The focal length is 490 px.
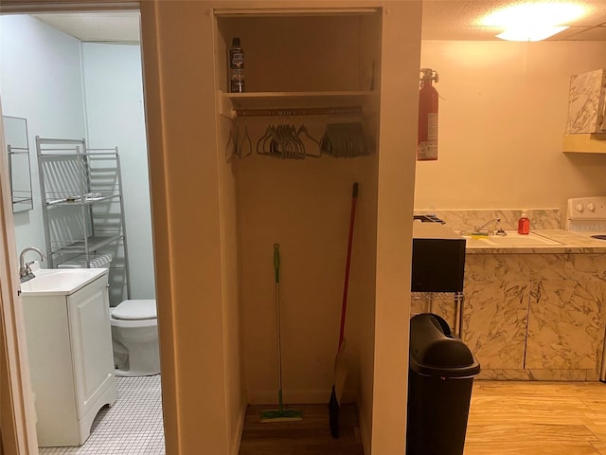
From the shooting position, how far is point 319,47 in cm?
255

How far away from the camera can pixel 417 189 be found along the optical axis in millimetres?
3545

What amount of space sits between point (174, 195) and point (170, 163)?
0.12 metres

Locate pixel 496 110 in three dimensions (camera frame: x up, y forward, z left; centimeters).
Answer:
(82, 345, -136)

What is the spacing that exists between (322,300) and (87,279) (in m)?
1.34

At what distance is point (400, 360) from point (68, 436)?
1.88 m

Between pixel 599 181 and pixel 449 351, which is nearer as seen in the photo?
pixel 449 351

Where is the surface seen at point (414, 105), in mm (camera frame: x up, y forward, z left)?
(464, 1864, -424)

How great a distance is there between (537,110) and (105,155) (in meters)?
3.26

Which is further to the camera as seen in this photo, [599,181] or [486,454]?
[599,181]

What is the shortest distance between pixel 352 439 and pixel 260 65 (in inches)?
78.6

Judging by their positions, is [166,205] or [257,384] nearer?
[166,205]

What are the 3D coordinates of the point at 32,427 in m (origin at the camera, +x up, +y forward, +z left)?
(-0.88, 2.14, 1.18)

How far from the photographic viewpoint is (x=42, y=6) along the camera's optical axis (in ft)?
6.12

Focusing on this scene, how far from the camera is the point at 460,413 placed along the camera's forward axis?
2178 millimetres

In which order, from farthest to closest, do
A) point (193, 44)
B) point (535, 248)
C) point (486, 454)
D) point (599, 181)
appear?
1. point (599, 181)
2. point (535, 248)
3. point (486, 454)
4. point (193, 44)

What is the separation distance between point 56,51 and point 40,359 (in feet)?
7.06

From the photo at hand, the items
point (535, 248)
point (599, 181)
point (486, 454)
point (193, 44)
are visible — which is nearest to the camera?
point (193, 44)

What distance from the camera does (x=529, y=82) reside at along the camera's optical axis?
342cm

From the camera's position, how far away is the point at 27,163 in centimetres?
304

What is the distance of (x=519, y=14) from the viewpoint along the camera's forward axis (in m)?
2.72

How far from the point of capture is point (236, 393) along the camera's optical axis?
2.48 meters

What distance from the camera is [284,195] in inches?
105
